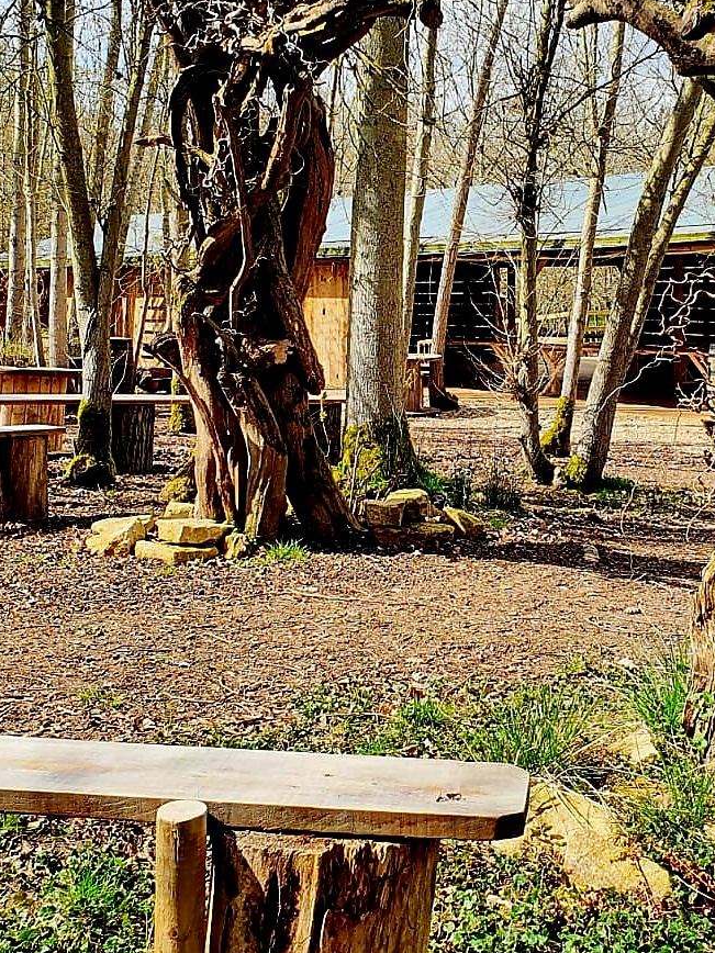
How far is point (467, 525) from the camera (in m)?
7.69
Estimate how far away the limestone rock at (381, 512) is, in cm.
735.2
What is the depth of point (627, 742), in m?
3.66
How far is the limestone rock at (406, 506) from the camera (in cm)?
757.8
